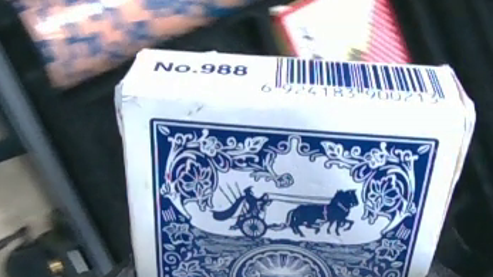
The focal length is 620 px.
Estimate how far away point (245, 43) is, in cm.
29.8
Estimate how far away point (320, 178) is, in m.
0.119
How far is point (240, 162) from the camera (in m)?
0.118
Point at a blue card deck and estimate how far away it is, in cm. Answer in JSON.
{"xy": [296, 154], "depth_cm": 11.6}
